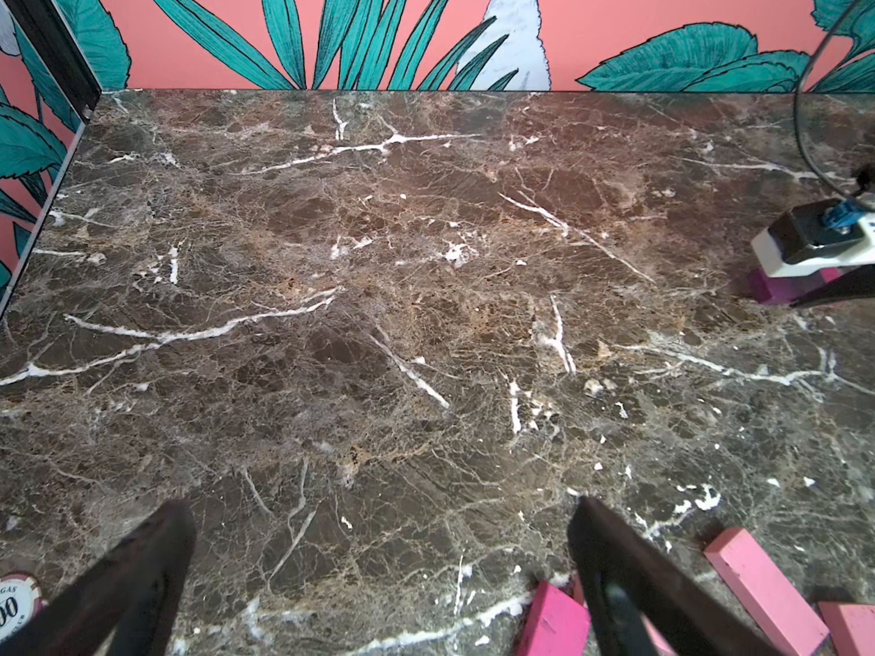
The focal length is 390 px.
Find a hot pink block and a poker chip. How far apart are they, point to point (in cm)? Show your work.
Hot pink block: at (785, 618), depth ≈ 24.4 cm
Poker chip: at (8, 604), depth ≈ 23.5 cm
Offset across the image ≈ 47.7 cm
Depth offset = 24.4 - 23.5 = 0.9 cm
Total distance = sqrt(offset across the image^2 + depth offset^2) = sqrt(47.7^2 + 0.9^2) = 47.7 cm
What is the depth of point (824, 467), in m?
0.301
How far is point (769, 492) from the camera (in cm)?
29.1
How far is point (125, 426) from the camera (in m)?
0.290
